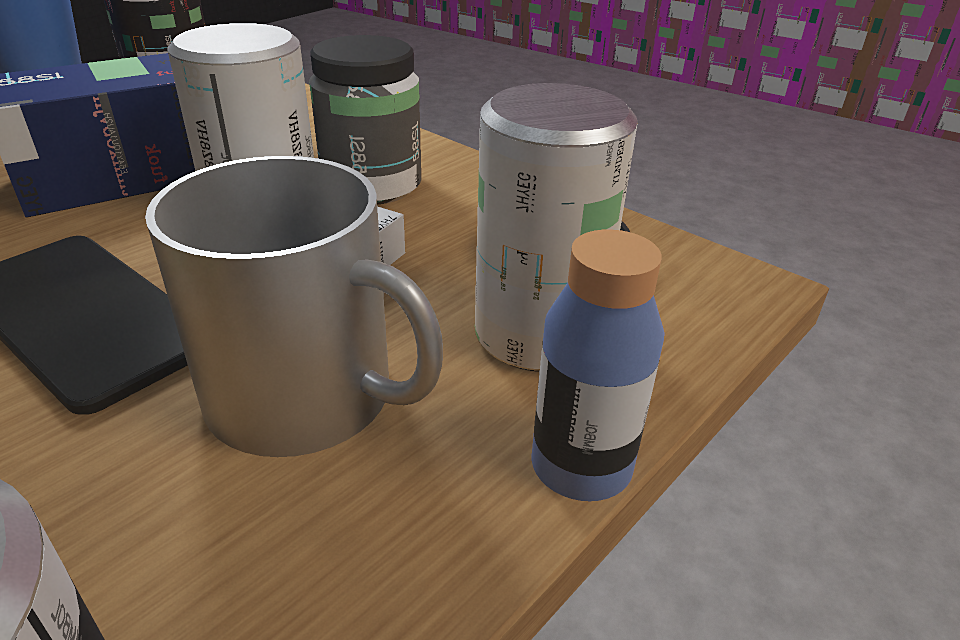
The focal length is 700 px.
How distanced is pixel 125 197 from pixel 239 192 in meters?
0.224

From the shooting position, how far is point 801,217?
211.3cm

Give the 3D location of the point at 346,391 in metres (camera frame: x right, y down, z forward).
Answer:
(-0.055, 0.029, 0.287)

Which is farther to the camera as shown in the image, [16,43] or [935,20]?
[935,20]

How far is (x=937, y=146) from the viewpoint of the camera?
259.9cm

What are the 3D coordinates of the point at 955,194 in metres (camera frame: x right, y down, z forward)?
(1.547, -0.408, 2.270)

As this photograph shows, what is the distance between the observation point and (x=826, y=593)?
1093mm

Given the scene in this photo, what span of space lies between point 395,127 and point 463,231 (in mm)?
79

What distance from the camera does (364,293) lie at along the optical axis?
273 millimetres

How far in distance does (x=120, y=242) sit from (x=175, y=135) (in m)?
0.090

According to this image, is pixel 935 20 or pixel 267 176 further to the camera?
pixel 935 20

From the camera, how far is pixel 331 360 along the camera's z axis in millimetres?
273

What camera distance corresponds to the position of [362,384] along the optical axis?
0.959ft

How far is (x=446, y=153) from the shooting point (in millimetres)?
552

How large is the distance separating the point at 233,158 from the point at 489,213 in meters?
0.191

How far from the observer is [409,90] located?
1.456 ft

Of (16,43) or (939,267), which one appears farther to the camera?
(939,267)

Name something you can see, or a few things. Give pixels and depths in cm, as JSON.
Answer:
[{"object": "jar", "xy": [368, 110], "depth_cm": 43.4}, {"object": "phone", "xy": [86, 323], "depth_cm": 35.0}]
